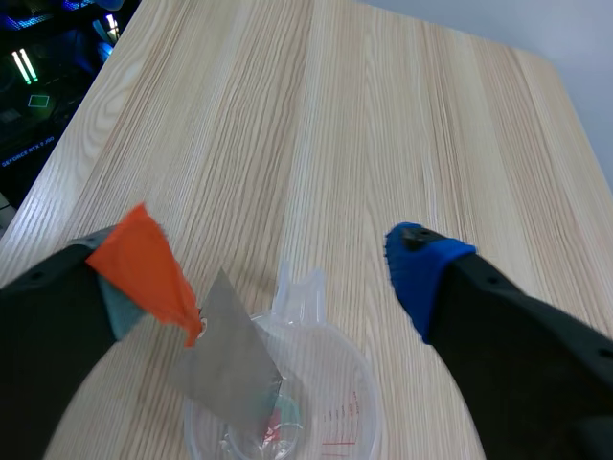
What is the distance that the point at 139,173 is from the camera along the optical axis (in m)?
0.323

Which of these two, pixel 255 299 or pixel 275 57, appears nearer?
pixel 255 299

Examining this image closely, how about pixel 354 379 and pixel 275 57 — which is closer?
pixel 354 379

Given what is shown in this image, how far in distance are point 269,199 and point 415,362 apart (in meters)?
0.183

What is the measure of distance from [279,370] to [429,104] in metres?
0.361

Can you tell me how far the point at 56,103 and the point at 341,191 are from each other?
2.984 feet

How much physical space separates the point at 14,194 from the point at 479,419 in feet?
3.711

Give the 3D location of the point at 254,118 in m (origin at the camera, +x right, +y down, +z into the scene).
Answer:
(-0.059, -0.112, 0.384)

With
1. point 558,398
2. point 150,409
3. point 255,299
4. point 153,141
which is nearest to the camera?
point 558,398

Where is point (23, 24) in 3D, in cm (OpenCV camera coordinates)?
(-56.5, -39.9, 72.5)

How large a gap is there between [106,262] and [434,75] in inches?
19.71

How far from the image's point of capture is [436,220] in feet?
1.212

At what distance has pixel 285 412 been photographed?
253 millimetres

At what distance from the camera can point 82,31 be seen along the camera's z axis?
3.077 feet

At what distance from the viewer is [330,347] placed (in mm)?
201

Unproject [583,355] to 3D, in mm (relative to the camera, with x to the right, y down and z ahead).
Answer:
(47, 22, 64)

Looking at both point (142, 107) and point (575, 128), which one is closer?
point (142, 107)

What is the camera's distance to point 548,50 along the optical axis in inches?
22.72

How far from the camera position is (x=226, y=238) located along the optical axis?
31.1cm

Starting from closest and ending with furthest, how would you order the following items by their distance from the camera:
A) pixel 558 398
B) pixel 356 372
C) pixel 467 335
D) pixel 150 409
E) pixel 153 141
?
pixel 558 398, pixel 467 335, pixel 356 372, pixel 150 409, pixel 153 141

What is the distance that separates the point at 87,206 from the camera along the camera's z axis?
0.298 meters

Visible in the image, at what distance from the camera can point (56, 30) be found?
2.510 feet

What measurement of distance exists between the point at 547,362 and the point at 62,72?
1.196 meters
